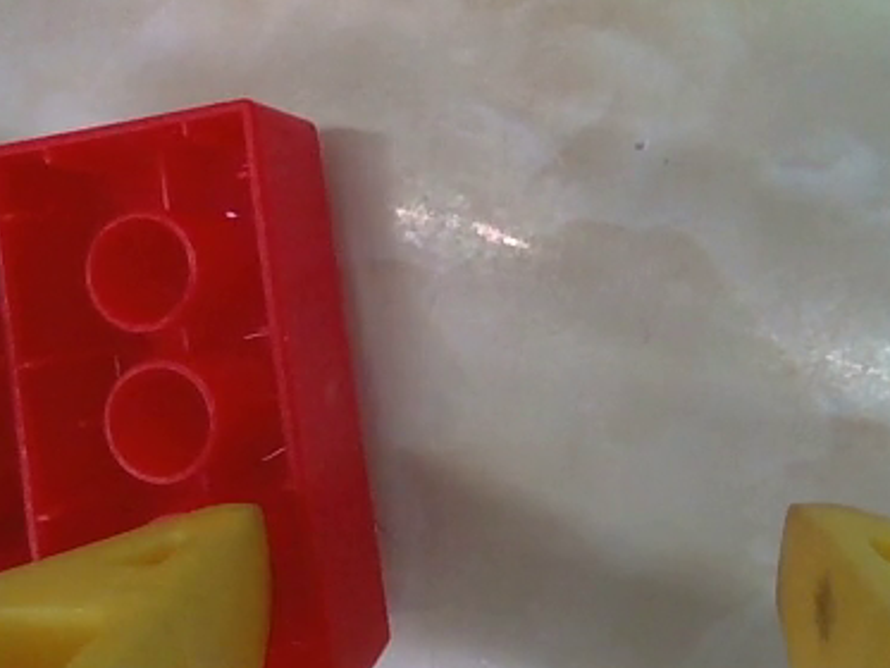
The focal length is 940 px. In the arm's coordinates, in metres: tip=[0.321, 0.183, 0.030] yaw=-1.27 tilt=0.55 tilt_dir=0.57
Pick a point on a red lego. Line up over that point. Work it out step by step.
Red lego: pixel (182, 380)
Where the gripper would land: (553, 502)
Gap right in the picture ≈ -0.036 m
Gap up in the picture ≈ 0.016 m
Picture right, in the arm's axes = (cos(yaw), sin(yaw)) = (cos(-1.27), sin(-1.27)) = (0.296, -0.955)
Picture up, in the arm's axes = (-sin(yaw), cos(yaw)) = (0.955, 0.296)
Move = gap right × picture right + gap up × picture up = -0.036 × (0.296, -0.955) + 0.016 × (0.955, 0.296) = (0.005, 0.039) m
Goal = tip + move = (0.321, 0.183) + (0.005, 0.039) = (0.326, 0.222) m
Distance to move = √(0.005² + 0.039²) = 0.039 m
Lined up before the move (within 0.02 m)? 0.039 ≥ 0.02, so no
